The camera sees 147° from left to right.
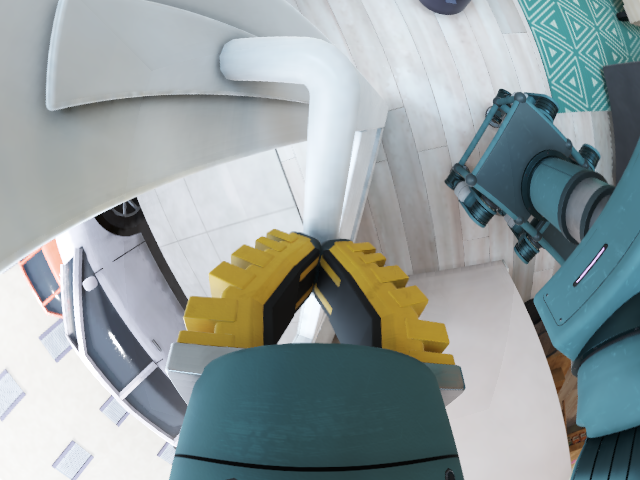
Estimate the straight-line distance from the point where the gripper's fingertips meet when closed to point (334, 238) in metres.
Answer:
0.019

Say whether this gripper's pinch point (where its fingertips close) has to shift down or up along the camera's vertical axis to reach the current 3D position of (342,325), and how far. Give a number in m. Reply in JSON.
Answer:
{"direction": "down", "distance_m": 0.019}

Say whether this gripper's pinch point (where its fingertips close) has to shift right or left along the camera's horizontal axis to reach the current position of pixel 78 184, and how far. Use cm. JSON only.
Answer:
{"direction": "left", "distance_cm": 6.5}

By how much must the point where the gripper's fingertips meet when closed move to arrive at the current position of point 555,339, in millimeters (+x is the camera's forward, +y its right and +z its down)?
(61, 270, 97)

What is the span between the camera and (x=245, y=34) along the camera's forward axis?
0.248 feet

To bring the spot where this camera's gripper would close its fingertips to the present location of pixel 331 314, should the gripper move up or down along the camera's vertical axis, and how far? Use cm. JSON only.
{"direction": "down", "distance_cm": 1.7}

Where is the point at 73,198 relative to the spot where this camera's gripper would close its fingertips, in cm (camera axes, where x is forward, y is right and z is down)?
(-7.3, -6.6, -2.7)

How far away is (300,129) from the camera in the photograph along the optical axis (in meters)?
0.181

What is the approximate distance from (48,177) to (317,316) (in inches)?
29.34

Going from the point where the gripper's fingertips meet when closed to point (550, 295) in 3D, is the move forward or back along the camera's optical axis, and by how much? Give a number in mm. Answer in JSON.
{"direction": "forward", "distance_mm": 99}

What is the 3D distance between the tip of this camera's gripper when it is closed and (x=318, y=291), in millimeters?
9

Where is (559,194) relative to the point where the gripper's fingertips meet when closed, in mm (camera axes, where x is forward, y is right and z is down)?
(217, 487, -108)

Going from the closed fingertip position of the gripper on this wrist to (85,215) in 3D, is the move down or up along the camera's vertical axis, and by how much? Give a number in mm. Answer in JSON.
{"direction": "up", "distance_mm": 23}

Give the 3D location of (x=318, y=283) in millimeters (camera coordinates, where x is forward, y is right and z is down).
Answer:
(117, -1, 21)

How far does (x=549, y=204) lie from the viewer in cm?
37.6

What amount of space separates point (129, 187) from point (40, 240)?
0.035 m

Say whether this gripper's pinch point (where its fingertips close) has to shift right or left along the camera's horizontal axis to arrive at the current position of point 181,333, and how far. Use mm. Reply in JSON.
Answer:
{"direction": "left", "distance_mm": 35}

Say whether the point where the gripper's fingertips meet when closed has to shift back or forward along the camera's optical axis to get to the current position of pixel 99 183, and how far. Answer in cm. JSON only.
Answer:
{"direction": "back", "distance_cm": 6.6}

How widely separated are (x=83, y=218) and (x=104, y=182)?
0.013 meters

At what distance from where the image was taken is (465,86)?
0.786 metres
